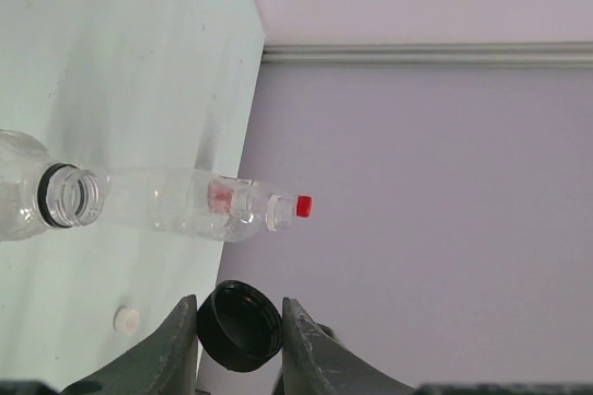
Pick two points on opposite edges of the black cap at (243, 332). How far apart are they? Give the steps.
Real size ≈ 2.9 cm
Edge pixels: (208, 296), (269, 358)
Size in pixels = √((269 − 208)² + (358 − 296)²) = 87 px
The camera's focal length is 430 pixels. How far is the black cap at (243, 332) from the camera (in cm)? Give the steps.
Depth = focal length × real size / size in pixels = 430 × 2.9 / 87 = 14.3 cm
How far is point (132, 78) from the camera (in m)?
0.47
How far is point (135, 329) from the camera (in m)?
0.54
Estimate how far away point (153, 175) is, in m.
0.39
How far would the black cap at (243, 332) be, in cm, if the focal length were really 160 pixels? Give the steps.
Depth = focal length × real size / size in pixels = 160 × 2.9 / 87 = 5.3 cm
